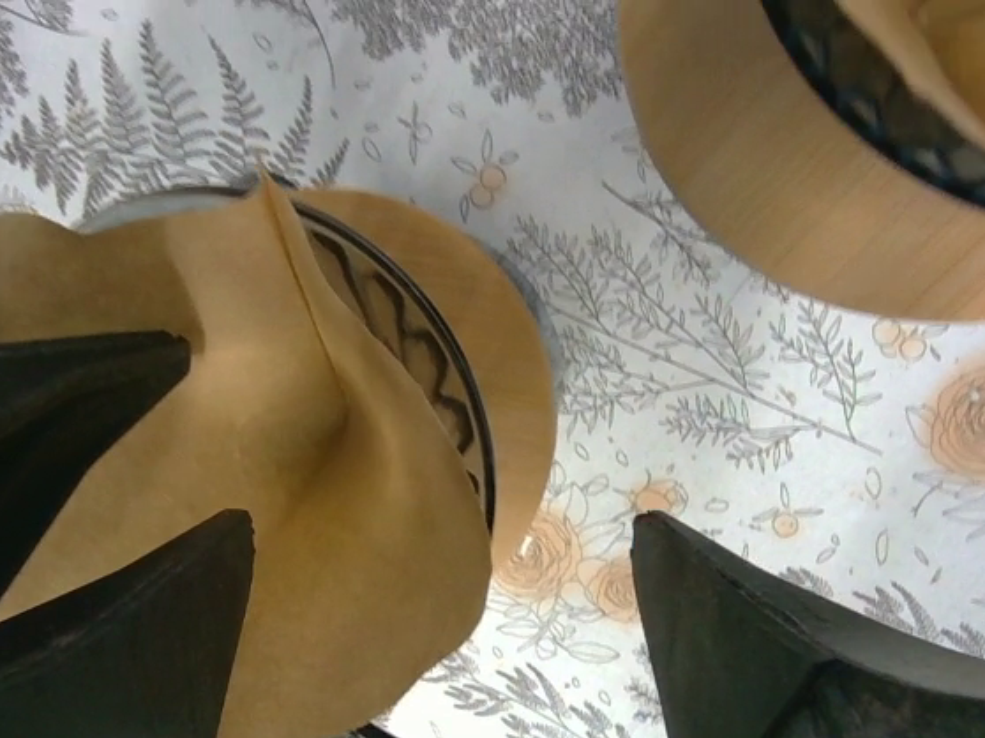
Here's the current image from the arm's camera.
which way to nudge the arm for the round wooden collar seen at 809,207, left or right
right
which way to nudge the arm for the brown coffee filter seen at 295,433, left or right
left
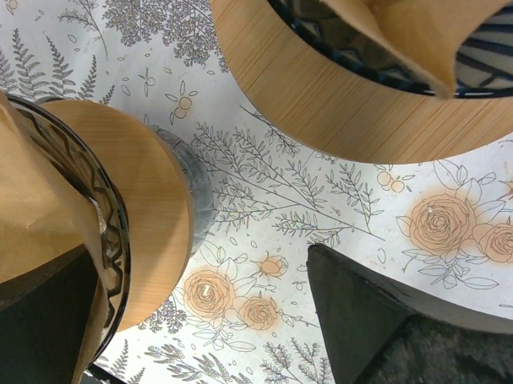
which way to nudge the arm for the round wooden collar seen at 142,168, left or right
left
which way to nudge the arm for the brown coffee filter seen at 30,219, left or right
left
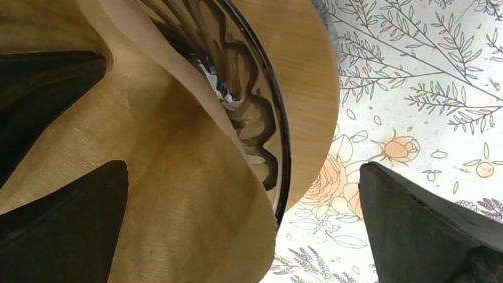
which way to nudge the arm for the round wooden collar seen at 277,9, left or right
right
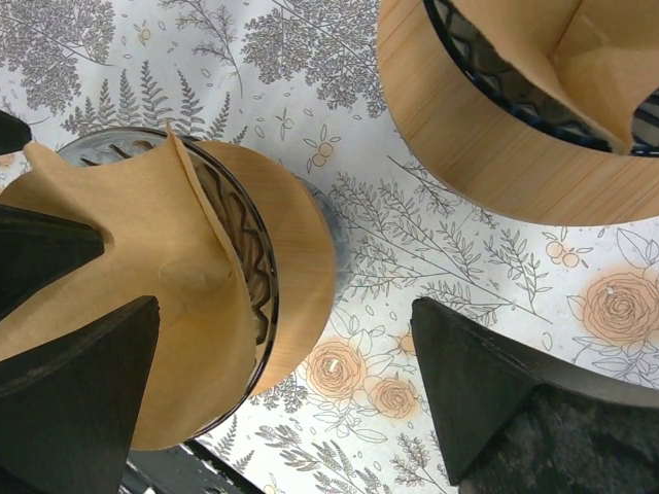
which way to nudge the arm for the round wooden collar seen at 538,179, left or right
right
